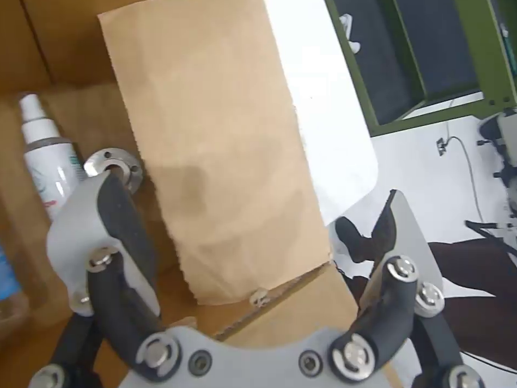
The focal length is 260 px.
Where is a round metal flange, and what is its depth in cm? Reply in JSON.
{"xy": [111, 158], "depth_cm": 26.4}
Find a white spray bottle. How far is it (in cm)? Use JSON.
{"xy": [53, 164], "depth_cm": 22.5}
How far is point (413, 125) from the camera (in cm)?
67.6
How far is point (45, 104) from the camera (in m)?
0.246
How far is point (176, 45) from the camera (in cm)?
17.2
